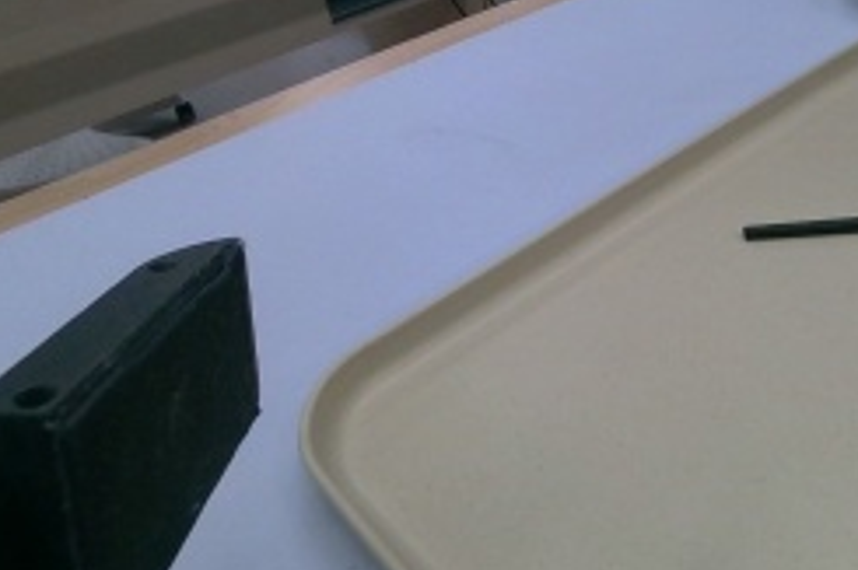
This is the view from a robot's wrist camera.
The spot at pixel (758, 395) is 0.000 m above the work surface.
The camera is 0.161 m above the work surface.
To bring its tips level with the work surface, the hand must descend 0.092 m.
